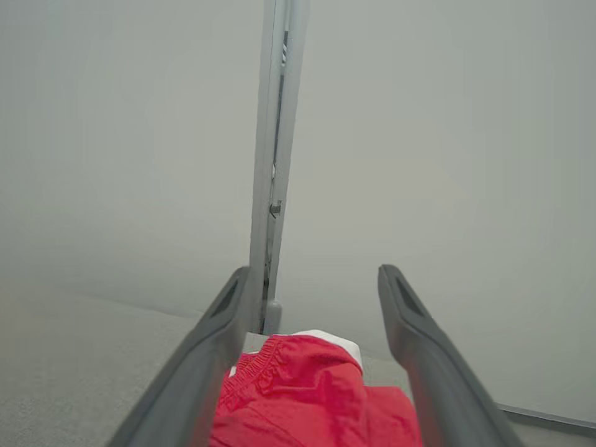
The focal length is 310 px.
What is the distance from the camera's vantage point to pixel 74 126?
72.3 cm

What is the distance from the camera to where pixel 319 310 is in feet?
2.42

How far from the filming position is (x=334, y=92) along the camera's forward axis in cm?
59.9

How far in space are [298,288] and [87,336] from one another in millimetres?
425

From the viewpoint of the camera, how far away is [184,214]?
0.72 m

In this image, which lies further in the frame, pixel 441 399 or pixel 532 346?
pixel 532 346

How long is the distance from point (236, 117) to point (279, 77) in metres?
0.12

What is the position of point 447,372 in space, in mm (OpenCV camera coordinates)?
(33, 33, 64)

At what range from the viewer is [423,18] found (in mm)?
532

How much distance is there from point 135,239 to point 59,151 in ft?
0.87

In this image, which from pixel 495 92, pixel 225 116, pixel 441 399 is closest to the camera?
pixel 441 399

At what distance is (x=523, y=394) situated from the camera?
27.23 inches

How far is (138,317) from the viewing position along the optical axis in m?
0.48

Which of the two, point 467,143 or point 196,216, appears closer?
point 467,143

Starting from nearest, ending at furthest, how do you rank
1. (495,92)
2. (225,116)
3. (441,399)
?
1. (441,399)
2. (495,92)
3. (225,116)

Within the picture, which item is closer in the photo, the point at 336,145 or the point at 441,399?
the point at 441,399

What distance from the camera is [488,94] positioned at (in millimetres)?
546

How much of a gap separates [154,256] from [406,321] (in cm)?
79.4

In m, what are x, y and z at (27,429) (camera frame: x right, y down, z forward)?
(-0.273, 0.207, 0.292)

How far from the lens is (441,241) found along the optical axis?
0.63 meters

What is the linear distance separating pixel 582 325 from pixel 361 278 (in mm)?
502

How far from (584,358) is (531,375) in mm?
121

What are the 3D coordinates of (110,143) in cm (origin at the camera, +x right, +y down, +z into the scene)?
(-42.0, -17.9, 71.6)
